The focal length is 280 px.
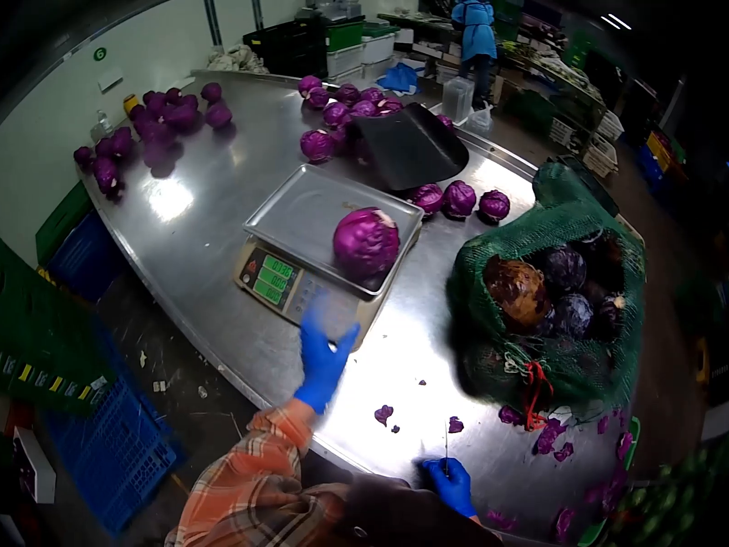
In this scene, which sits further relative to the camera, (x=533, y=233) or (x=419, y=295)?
(x=419, y=295)

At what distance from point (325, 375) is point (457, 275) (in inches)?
13.66

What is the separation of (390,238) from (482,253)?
0.651 ft

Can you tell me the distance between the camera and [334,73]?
2073 mm

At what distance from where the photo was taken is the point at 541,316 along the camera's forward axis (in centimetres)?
39.7

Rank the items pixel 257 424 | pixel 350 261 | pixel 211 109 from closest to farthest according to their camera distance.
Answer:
pixel 257 424
pixel 350 261
pixel 211 109

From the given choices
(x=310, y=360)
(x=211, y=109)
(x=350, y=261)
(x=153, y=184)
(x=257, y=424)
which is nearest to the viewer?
(x=257, y=424)

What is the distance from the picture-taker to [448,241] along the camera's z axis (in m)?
0.719

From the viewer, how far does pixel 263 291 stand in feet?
1.918

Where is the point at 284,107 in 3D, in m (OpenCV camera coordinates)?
(-0.732, -1.552, 2.214)

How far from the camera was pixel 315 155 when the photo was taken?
800 millimetres

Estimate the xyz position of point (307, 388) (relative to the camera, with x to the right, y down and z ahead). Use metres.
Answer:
(-0.083, 0.172, 0.389)

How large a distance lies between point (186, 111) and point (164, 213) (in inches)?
22.83

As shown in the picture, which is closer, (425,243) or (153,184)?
(425,243)

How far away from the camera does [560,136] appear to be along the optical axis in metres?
2.263

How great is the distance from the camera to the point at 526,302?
1.271 ft

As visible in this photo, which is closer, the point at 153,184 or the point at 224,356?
the point at 224,356

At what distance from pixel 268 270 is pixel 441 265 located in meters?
0.409

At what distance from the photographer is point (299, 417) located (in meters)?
0.347

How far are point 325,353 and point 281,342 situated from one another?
0.195 m

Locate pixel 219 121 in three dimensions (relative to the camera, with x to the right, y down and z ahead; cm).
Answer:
(-56.7, -60.5, 88.7)

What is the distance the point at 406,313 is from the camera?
0.611 meters

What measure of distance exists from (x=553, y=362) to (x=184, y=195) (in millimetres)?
1084
